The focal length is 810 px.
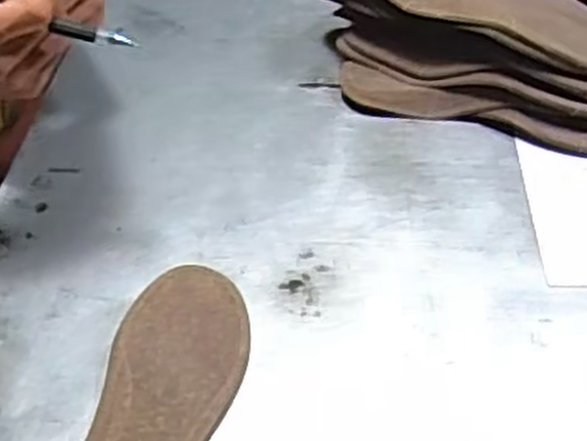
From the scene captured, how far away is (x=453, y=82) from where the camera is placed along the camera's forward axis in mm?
684

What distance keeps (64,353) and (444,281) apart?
0.879ft

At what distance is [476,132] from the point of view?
68.8 cm

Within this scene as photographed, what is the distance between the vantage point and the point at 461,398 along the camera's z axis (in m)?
0.522

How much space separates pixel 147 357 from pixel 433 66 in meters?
0.340

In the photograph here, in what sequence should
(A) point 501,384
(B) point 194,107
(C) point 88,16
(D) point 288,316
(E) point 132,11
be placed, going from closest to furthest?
(A) point 501,384 → (D) point 288,316 → (C) point 88,16 → (B) point 194,107 → (E) point 132,11

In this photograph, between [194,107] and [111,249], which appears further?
[194,107]

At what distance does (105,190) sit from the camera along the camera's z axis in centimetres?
68.3

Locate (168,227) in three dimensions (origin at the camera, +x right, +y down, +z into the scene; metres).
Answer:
(-0.095, 0.005, 0.649)

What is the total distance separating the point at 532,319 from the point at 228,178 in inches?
10.68

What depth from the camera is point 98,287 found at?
2.019 ft

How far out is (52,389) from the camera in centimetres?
55.8

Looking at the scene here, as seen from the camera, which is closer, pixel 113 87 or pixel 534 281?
pixel 534 281

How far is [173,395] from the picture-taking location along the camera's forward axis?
1.737ft

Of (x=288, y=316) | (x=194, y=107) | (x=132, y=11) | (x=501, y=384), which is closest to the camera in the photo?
(x=501, y=384)

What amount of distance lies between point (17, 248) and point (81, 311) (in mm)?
84

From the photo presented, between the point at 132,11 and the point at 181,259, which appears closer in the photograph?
the point at 181,259

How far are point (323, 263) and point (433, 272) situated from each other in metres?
0.082

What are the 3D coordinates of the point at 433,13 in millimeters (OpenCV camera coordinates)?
(114, -169, 651)

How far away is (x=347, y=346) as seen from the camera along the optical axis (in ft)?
1.838

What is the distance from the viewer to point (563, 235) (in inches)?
24.01

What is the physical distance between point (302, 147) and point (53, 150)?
0.686 feet

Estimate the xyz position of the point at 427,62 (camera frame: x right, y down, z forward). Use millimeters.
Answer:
(115, -136, 686)
